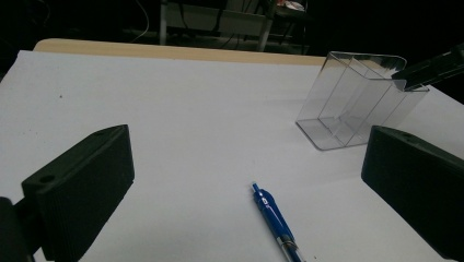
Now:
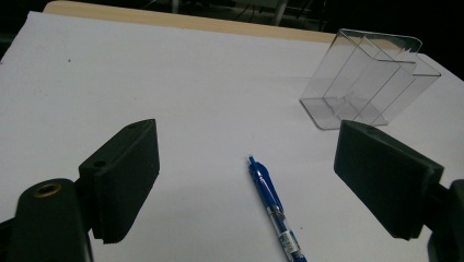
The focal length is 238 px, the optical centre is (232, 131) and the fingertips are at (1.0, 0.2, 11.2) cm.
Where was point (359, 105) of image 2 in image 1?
[355, 124]
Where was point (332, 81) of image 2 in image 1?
[325, 102]
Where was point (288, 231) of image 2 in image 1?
out of view
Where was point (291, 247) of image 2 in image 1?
out of view
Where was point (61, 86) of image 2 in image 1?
[52, 123]
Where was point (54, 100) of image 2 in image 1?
[44, 138]
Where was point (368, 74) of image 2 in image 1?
[361, 93]
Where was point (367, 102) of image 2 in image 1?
[362, 120]
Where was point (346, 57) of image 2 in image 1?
[337, 78]
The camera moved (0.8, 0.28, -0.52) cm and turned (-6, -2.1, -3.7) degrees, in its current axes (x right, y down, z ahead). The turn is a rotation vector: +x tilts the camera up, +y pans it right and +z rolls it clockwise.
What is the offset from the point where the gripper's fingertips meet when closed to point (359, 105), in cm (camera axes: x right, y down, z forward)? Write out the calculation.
Match in image 1: (355, 124)
Lens distortion: small
Without the rotation = (355, 124) rotated by (6, 2.1, 3.7) degrees = (368, 107)
Disparity in x = 368 − 359 = 9 px, too small to triangulate
Depth by eye ≈ 27.1 cm
Right of the camera = (x − centre x) × depth / focal length = (359 − 232) × 27.1 / 238 = 14.5 cm
Down from the camera = (y − centre y) × depth / focal length = (105 − 131) × 27.1 / 238 = -3.0 cm
From the fingertips = (right, down, depth) − fingertips = (14.5, -3.0, 27.1) − (1.0, 0.2, 11.2) = (13.5, -3.2, 15.9) cm
Between the fingers? no
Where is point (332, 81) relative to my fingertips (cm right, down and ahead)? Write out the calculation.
Match in image 1: (325, 102)
Lens distortion: small
Without the rotation = (325, 102) rotated by (6, 2.1, 3.7) degrees = (339, 82)
Disparity in x = 339 − 332 = 7 px, too small to triangulate
Depth by eye ≈ 27.1 cm
Right of the camera = (x − centre x) × depth / focal length = (332 − 232) × 27.1 / 238 = 11.4 cm
Down from the camera = (y − centre y) × depth / focal length = (81 − 131) × 27.1 / 238 = -5.7 cm
From the fingertips = (right, down, depth) − fingertips = (11.4, -5.7, 27.1) − (1.0, 0.2, 11.2) = (10.4, -5.9, 15.9) cm
Between the fingers? no
